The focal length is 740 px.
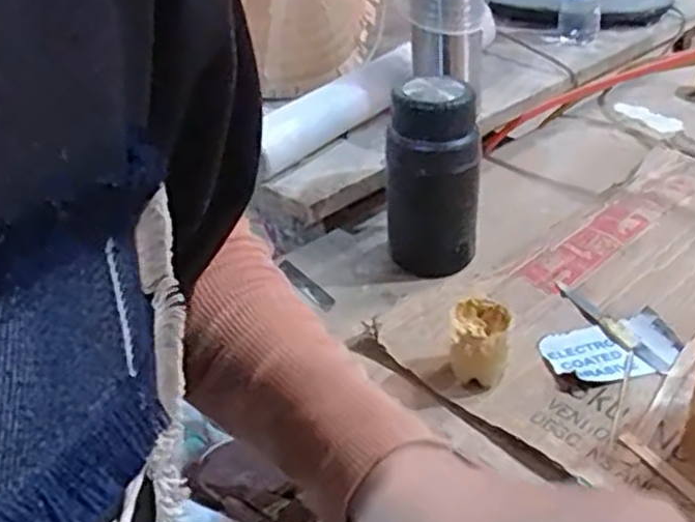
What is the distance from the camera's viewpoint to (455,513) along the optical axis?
0.749 feet

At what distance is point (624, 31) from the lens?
120.1 centimetres

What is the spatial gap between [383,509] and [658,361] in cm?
49.9

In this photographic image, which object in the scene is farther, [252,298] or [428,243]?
[428,243]

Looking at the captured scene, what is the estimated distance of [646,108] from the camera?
1143 mm

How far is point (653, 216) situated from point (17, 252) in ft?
2.697

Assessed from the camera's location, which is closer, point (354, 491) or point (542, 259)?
point (354, 491)

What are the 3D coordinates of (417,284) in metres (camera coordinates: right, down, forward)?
(0.078, 0.025, 0.787)

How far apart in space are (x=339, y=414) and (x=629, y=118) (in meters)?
1.008

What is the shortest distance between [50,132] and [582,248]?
2.395 ft

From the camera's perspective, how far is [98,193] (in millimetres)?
164

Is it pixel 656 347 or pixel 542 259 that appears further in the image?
pixel 542 259

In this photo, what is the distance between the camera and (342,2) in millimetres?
1090

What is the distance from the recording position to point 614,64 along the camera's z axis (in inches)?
44.44

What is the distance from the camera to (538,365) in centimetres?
67.6

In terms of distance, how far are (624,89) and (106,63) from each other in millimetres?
1171

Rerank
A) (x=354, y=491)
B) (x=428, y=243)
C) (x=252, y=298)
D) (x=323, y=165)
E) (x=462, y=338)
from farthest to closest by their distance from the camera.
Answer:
1. (x=323, y=165)
2. (x=428, y=243)
3. (x=462, y=338)
4. (x=252, y=298)
5. (x=354, y=491)

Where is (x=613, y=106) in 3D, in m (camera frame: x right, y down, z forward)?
(0.436, -0.254, 1.164)

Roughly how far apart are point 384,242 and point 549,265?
7.50 inches

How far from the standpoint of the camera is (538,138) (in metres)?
1.113

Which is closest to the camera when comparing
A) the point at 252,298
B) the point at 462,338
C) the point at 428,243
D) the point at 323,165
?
the point at 252,298

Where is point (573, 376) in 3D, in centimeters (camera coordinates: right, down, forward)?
(20.4, 10.4, 64.4)

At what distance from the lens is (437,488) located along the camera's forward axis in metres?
0.239
